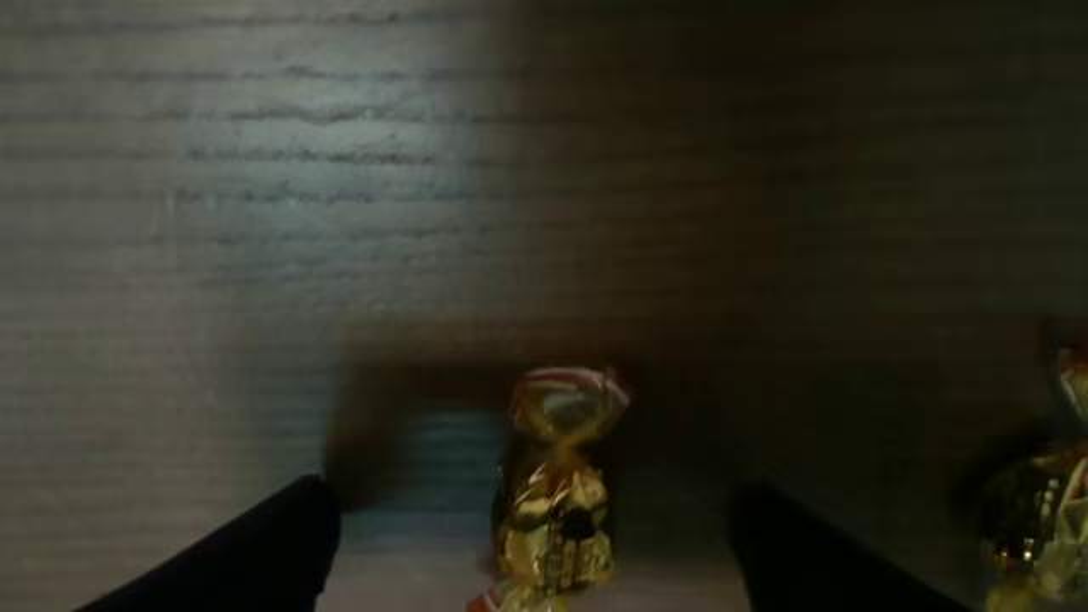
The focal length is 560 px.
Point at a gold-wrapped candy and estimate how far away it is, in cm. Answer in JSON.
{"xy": [558, 493], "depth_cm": 8.4}
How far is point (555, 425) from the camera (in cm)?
8.5
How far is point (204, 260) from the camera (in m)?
0.081
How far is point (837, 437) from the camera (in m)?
0.092
